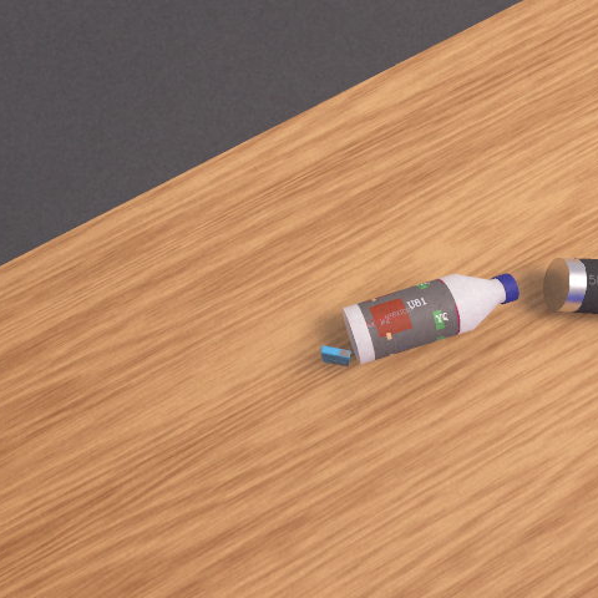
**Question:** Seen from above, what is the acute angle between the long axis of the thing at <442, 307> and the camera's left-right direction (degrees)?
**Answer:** 16°

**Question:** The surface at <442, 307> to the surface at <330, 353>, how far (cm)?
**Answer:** 12 cm

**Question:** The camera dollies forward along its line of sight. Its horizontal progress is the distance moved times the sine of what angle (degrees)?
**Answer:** 19°

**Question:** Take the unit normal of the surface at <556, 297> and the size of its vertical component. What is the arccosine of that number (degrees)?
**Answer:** 90°

